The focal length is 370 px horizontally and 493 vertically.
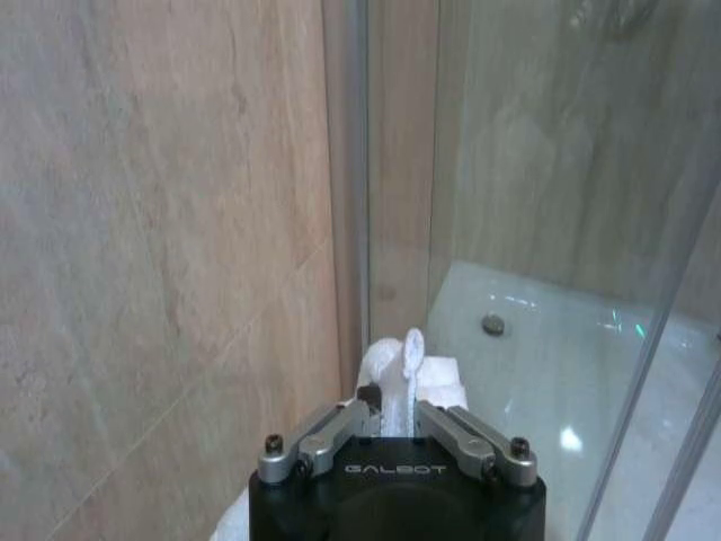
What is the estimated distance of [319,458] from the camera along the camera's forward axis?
4.76 inches
